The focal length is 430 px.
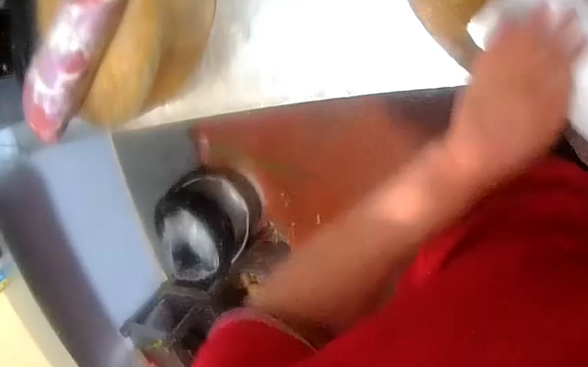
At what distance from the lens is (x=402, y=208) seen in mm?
358

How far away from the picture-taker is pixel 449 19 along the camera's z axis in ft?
1.219

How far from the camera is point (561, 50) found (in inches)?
11.77

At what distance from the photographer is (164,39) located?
1.770 ft

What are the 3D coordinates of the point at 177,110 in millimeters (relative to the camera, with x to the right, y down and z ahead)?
(-206, -117, 709)

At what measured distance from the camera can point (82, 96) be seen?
2.118 feet

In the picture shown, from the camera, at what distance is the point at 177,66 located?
0.603 meters

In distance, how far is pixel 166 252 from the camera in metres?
1.664

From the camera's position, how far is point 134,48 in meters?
0.561

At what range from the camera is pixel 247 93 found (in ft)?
2.041
